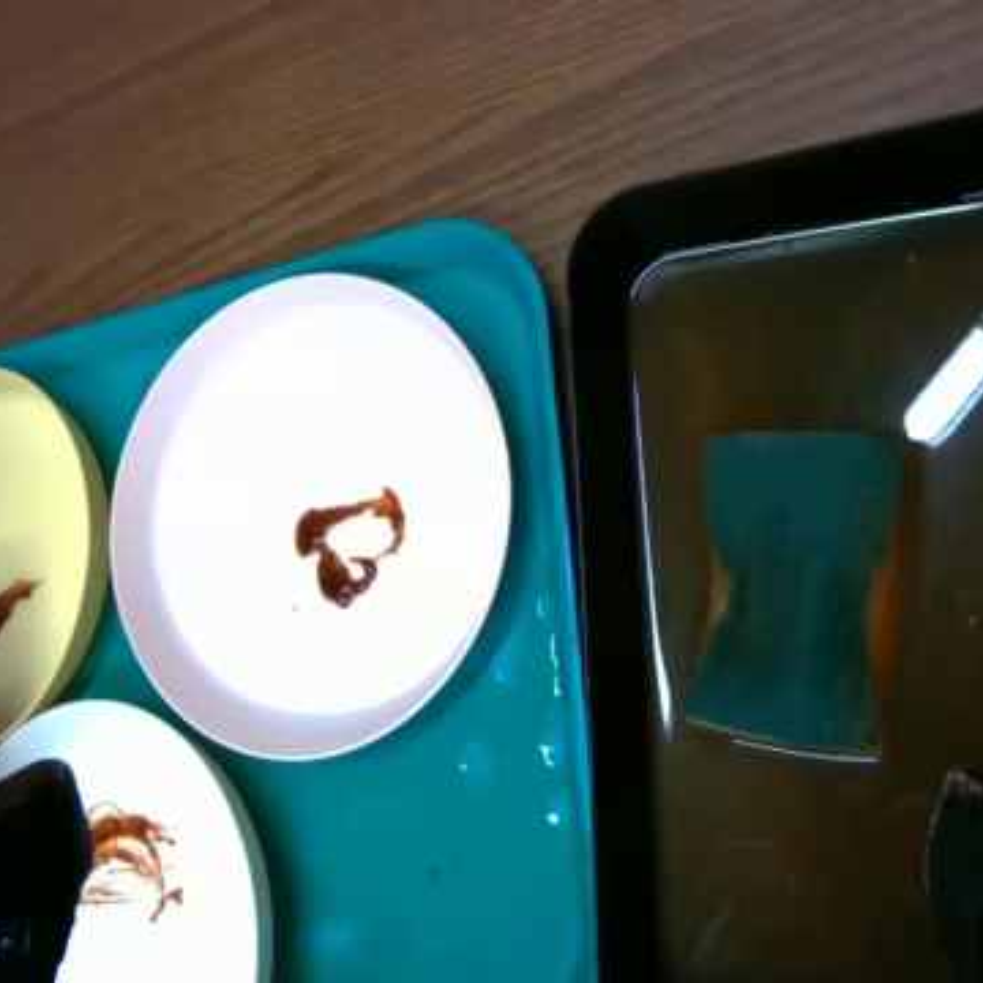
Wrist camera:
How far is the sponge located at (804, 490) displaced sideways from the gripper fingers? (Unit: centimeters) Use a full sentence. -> The left/right displacement of the sponge located at (804, 490) relative to the tool tip is 8.5 centimeters to the right.
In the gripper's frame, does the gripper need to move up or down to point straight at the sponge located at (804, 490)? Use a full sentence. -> To aim directly at the sponge located at (804, 490), the end effector must shift, in its own frame, down.
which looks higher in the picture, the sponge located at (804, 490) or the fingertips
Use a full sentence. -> The sponge located at (804, 490) is higher in the picture.
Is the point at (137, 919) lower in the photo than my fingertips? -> Yes.
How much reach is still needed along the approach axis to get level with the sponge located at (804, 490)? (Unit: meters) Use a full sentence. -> Counting only the direction the gripper points, the sponge located at (804, 490) is ahead of the jaw tips by 0.159 meters.
